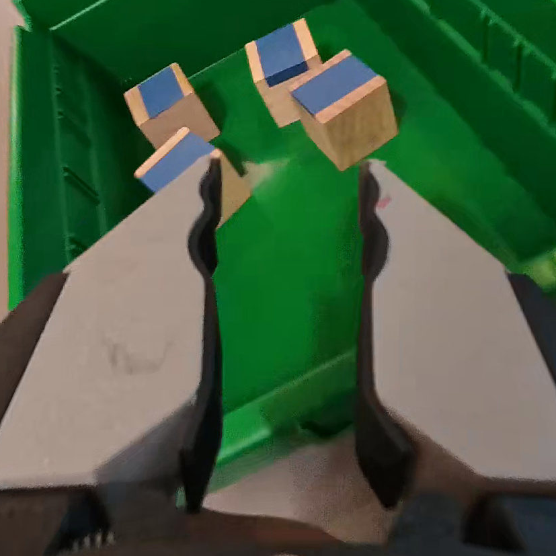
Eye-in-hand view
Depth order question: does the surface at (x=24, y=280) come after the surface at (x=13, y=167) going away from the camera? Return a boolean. False
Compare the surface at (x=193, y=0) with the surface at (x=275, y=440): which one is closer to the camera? surface at (x=275, y=440)
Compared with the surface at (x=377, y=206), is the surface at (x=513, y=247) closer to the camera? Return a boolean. False
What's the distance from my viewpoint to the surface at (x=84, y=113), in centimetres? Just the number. 31.5
